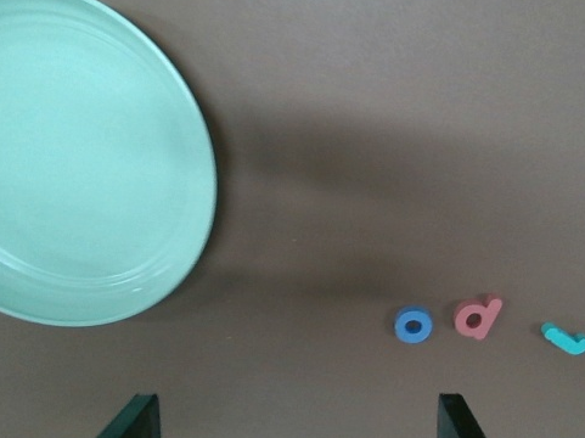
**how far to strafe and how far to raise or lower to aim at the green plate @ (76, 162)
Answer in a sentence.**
That's 14.3 centimetres to the left and 9.0 centimetres up.

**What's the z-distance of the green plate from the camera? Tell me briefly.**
About 28.2 centimetres from the camera.

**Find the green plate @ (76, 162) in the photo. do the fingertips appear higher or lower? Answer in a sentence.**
In the photo, the fingertips appear lower than the green plate @ (76, 162).

